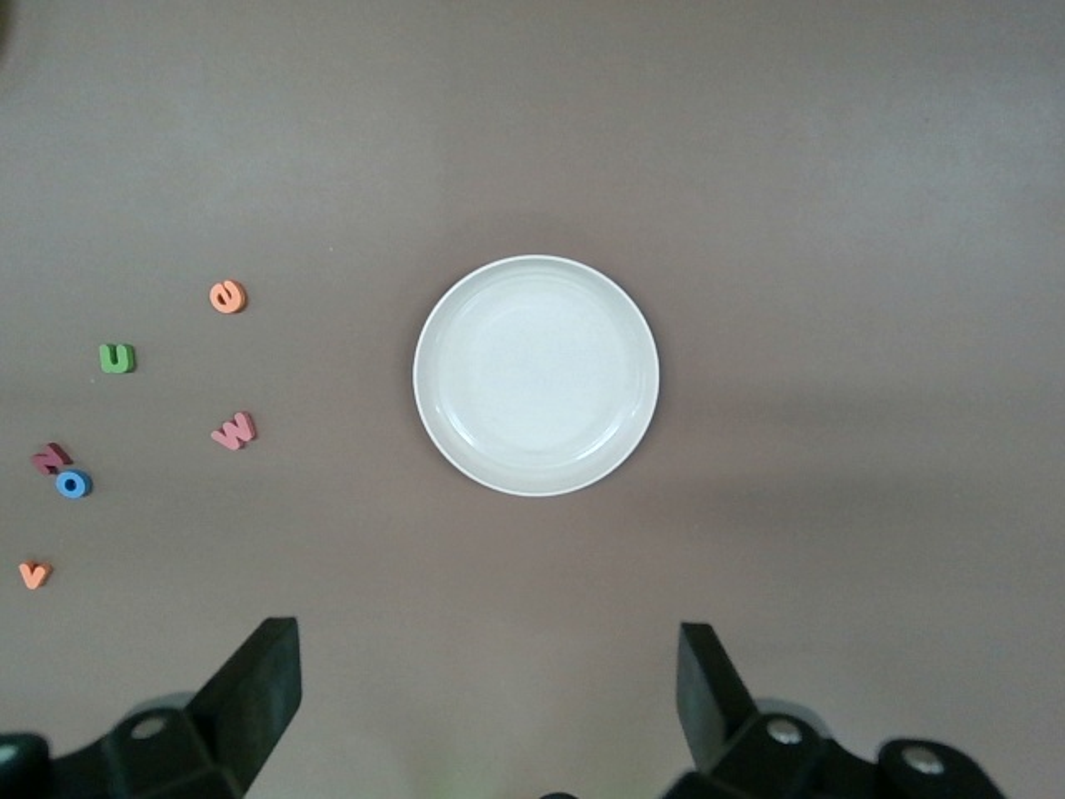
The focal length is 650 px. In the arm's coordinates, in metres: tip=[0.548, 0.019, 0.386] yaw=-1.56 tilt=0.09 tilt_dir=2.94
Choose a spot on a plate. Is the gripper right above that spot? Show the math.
Plate: at (538, 357)
Going straight down, the gripper lands at: (527, 381)
Gap right in the picture ≈ 0.009 m
Gap up in the picture ≈ 0.021 m
Picture right, in the arm's axes = (cos(yaw), sin(yaw)) = (cos(-1.56), sin(-1.56)) = (0.011, -1.000)
Picture up, in the arm's axes = (-sin(yaw), cos(yaw)) = (1.000, 0.011)
Move = gap right * picture right + gap up * picture up = 0.009 * (0.011, -1.000) + 0.021 * (1.000, 0.011) = (0.021, -0.009) m
Target = tip + move = (0.548, 0.019) + (0.021, -0.009) = (0.569, 0.010) m
Distance to move = sqrt(0.021^2 + (-0.009)^2) = 0.023 m
Lined up (within 0.02 m)? 0.023 >= 0.02, so no
